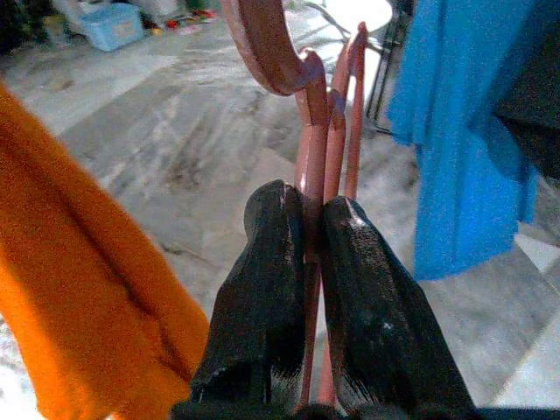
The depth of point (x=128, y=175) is 1249 mm.
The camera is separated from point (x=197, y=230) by 1046 mm.
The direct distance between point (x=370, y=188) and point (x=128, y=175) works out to 832 mm.
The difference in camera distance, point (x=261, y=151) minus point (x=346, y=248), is 1208 mm.
